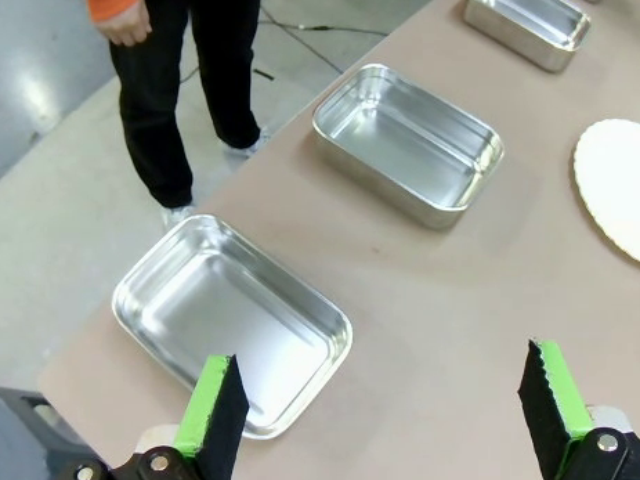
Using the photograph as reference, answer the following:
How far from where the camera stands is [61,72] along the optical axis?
68.54 inches

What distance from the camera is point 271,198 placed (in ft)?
1.68

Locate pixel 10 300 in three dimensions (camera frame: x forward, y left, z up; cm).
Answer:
(135.9, 97.2, -19.4)

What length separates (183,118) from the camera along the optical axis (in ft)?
5.45

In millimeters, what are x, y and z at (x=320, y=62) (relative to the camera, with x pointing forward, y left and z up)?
(1806, 4, 664)

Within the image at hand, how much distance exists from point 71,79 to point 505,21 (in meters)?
1.69

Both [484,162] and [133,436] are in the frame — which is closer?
[133,436]

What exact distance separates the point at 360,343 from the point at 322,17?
1791 millimetres

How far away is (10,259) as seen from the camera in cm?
141.9

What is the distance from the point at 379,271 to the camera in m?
0.48

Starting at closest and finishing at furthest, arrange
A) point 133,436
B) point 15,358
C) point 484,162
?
point 133,436, point 484,162, point 15,358

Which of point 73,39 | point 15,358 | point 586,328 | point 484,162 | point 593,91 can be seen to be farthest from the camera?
point 73,39

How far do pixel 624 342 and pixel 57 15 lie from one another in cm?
236.0

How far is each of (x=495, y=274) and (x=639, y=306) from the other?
0.18m

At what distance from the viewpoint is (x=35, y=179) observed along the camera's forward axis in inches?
60.82

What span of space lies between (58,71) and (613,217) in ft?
6.45

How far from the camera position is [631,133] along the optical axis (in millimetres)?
581

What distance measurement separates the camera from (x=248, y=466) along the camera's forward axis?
39.4cm

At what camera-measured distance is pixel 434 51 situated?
0.63m

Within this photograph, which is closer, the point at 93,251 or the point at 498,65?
the point at 498,65

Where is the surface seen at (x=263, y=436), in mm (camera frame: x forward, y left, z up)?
(377, 46, -156)

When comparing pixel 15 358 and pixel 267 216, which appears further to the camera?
pixel 15 358

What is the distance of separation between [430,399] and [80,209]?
1.41 metres
